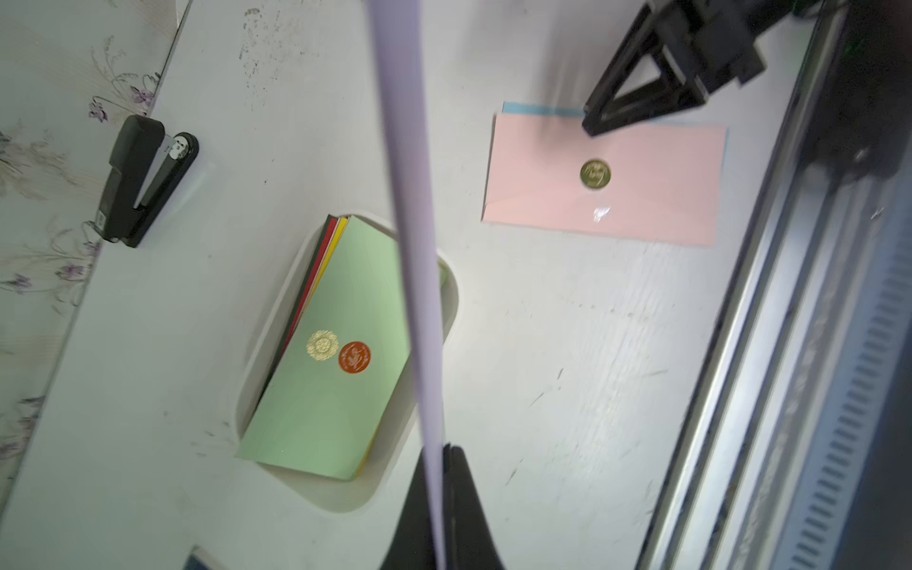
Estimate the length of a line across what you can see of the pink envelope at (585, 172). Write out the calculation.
Actual size ≈ 22.4 cm
Edges: (490, 162), (719, 187)
Size in pixels = √((719 - 490)² + (187 - 162)²) = 230 px
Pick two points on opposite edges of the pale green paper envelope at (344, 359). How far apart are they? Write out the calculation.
Actual size ≈ 10.3 cm
Edges: (293, 335), (395, 384)
Size in pixels = √((395 - 293)² + (384 - 335)²) = 113 px
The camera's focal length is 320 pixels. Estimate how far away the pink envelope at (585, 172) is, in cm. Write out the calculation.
Distance from the camera = focal length × actual size / size in pixels = 320 × 22.4 / 230 = 31.2 cm
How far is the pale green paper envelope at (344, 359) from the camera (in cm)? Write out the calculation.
Distance from the camera = focal length × actual size / size in pixels = 320 × 10.3 / 113 = 29.2 cm
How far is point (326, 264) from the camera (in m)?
0.289
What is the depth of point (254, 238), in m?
0.383
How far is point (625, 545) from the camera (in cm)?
30.1
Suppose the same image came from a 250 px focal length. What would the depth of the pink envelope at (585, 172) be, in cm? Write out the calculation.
Distance from the camera = focal length × actual size / size in pixels = 250 × 22.4 / 230 = 24.3 cm
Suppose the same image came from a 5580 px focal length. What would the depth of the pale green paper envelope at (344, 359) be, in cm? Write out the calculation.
Distance from the camera = focal length × actual size / size in pixels = 5580 × 10.3 / 113 = 508.6 cm
